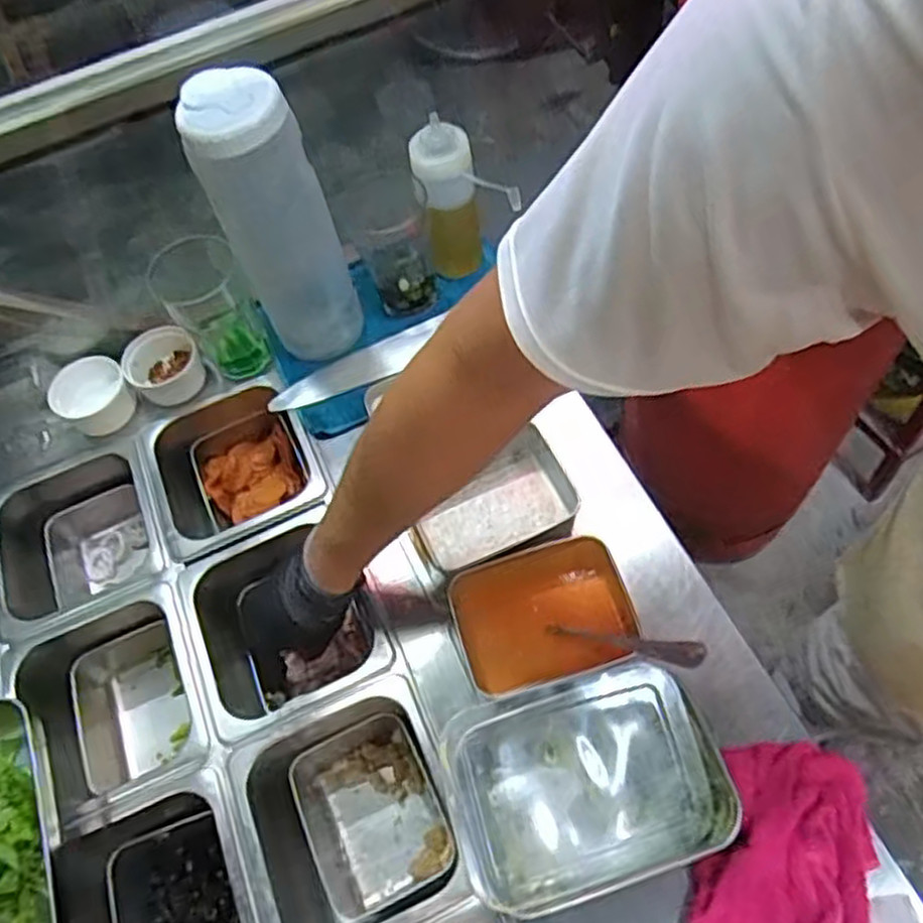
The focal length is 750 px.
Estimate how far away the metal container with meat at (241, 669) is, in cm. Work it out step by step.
Opposite edges: (216, 725), (388, 639)
True size ≈ 17.7 cm
Size in the image = √((388 - 216)² + (725 - 639)²) = 192 px
Distance = focal length · true size / size in the image = 750 · 17.7 / 192 = 69.1 cm
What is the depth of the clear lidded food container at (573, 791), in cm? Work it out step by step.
Opposite edges: (459, 836), (719, 749)
True size ≈ 19.4 cm
Size in the image = √((719 - 459)² + (836 - 749)²) = 274 px
Distance = focal length · true size / size in the image = 750 · 19.4 / 274 = 53.1 cm
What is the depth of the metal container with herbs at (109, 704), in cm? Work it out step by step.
Opposite edges: (44, 642), (106, 824)
True size ≈ 17.6 cm
Size in the image = √((106 - 44)² + (824 - 642)²) = 192 px
Distance = focal length · true size / size in the image = 750 · 17.6 / 192 = 68.8 cm
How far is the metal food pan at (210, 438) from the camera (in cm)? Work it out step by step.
Opposite edges: (156, 504), (308, 438)
True size ≈ 17.3 cm
Size in the image = √((308 - 156)² + (504 - 438)²) = 166 px
Distance = focal length · true size / size in the image = 750 · 17.3 / 166 = 78.2 cm
